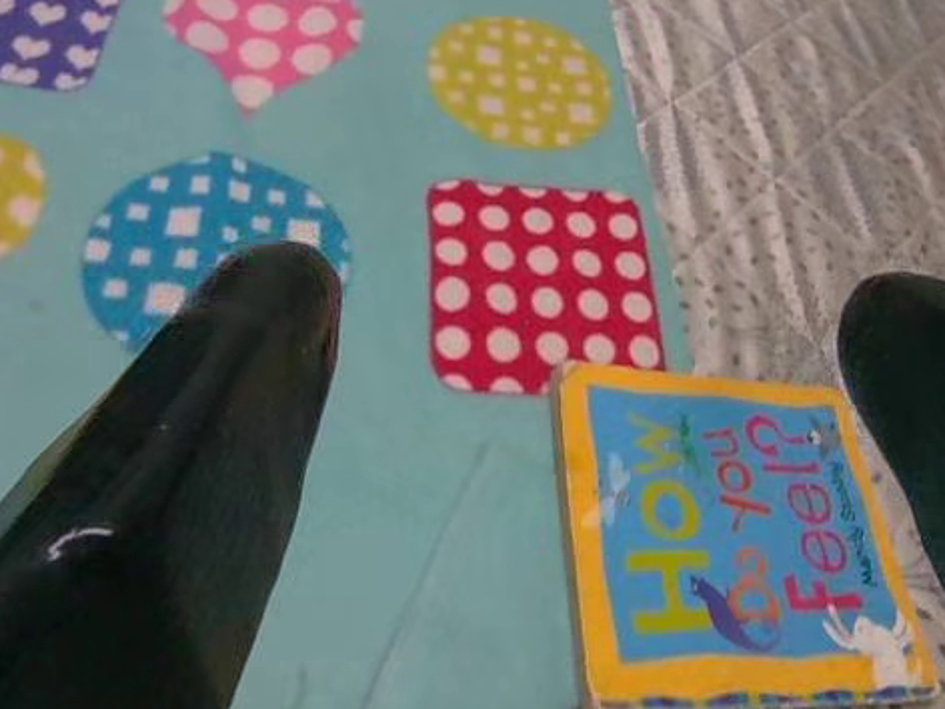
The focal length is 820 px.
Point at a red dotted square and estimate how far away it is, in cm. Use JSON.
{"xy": [539, 269], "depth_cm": 48.7}
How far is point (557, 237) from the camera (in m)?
0.504
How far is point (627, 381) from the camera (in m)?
0.450
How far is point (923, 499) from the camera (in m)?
0.087
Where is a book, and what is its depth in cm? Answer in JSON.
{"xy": [739, 585], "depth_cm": 39.8}
